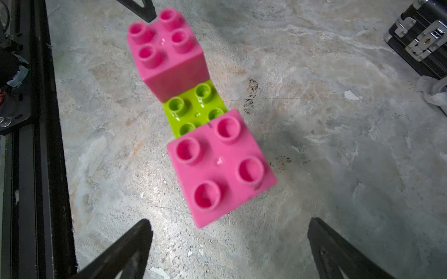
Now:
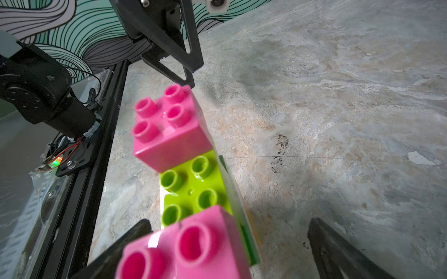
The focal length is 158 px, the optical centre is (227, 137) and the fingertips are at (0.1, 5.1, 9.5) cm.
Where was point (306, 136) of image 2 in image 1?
[272, 80]
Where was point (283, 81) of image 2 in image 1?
[252, 24]
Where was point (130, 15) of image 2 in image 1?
out of view
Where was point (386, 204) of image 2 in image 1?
[326, 129]
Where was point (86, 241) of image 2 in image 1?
[60, 197]
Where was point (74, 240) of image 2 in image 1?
[45, 196]
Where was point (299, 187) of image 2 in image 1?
[267, 124]
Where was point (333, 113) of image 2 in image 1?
[296, 59]
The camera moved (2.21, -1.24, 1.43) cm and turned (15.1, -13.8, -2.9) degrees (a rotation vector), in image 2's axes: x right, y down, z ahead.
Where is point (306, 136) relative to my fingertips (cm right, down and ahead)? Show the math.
Same point in image 1: (272, 80)
Lens distortion: small, but non-square pixels can throw off triangulation
Depth: about 21.5 cm
Right of the camera = (x - centre x) * depth / focal length = (306 - 227) * 21.5 / 158 = 10.8 cm
Down from the camera = (y - centre y) * depth / focal length = (136 - 137) * 21.5 / 158 = -0.1 cm
Offset = (right, down, depth) - fingertips = (10.8, -0.1, 21.5) - (0.1, 5.1, 9.5) = (10.7, -5.2, 12.0) cm
Between the fingers? no
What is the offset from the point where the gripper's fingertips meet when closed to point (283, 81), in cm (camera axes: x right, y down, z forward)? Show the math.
Same point in image 1: (252, 24)
Lens distortion: small
With the camera's turn undone = (252, 24) rotated by (-15.1, 13.8, 2.9) degrees = (292, 75)
Shift in x = 292 - 283 = 9 px, too small to triangulate
Depth: about 28.8 cm
Right of the camera: about 10.2 cm
Down from the camera: about -9.5 cm
Offset = (right, down, depth) - fingertips = (10.2, -9.5, 28.8) - (0.1, 5.1, 9.5) = (10.1, -14.6, 19.3) cm
Between the fingers? no
